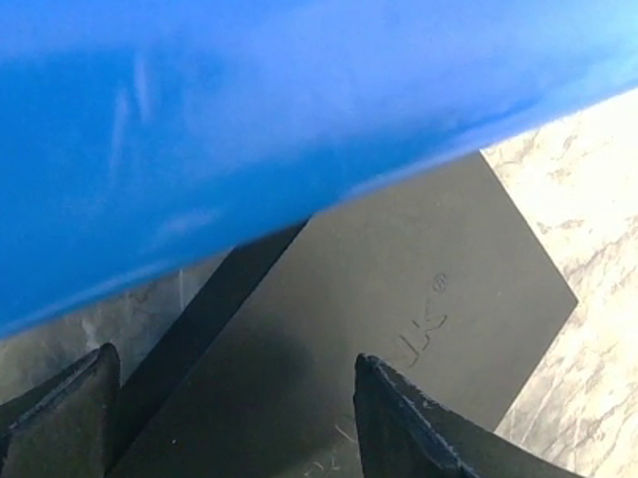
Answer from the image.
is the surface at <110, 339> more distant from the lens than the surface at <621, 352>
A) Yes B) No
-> B
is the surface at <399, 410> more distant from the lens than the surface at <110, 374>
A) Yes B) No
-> B
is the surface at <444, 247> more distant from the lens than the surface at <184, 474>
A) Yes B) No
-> A
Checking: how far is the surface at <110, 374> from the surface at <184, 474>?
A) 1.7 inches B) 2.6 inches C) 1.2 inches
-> C
